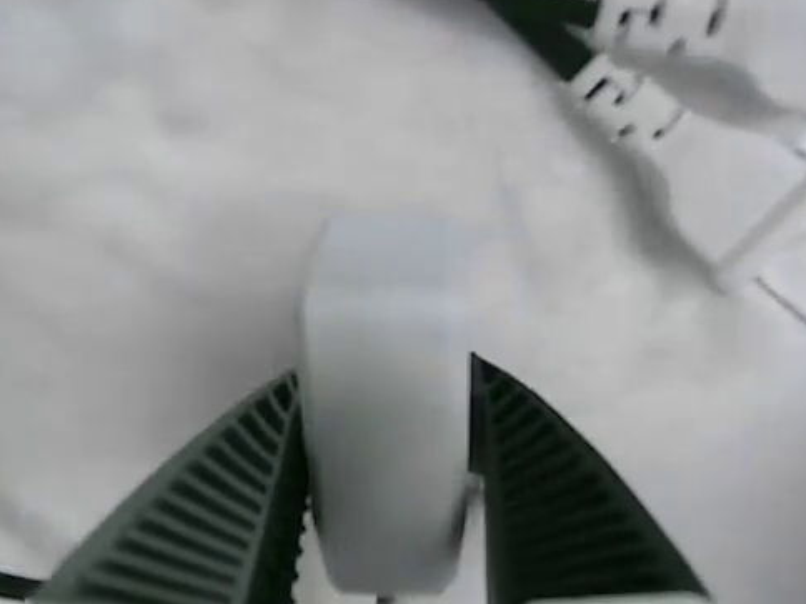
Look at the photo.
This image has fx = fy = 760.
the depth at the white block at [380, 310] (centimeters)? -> 9.7 cm
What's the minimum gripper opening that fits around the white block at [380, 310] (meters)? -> 0.022 m
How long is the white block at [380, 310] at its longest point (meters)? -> 0.058 m
